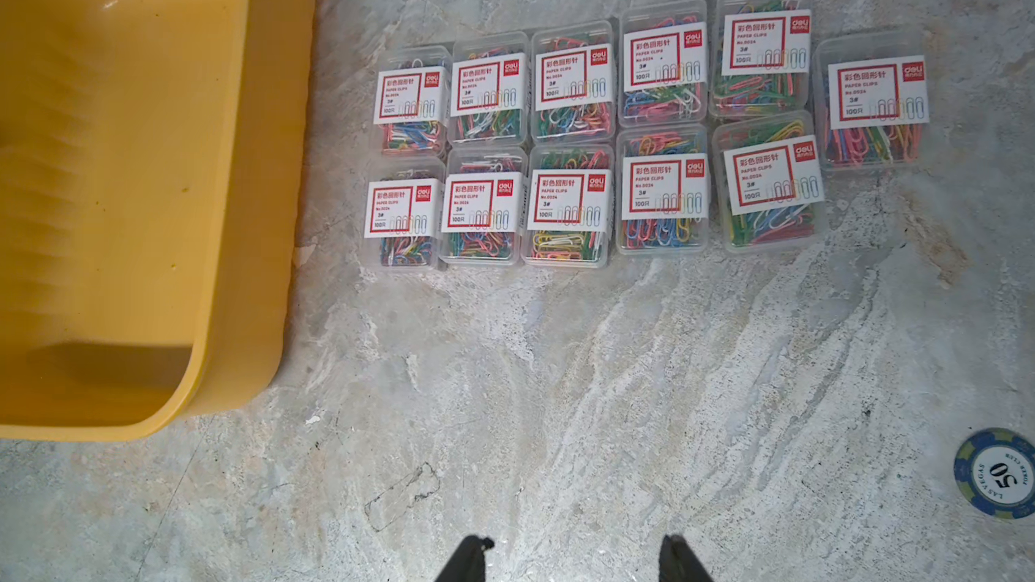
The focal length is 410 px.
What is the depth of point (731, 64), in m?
0.236
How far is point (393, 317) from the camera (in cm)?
28.5
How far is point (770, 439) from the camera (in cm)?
23.3
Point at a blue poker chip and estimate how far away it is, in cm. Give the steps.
Location: (1001, 466)
Edges: (972, 504), (1032, 445)
Apparent size = √((1032 − 972)² + (504 − 445)²) = 84 px
Real size ≈ 4.1 cm
Distance from the camera = focal length × real size / apparent size = 410 × 4.1 / 84 = 20.0 cm
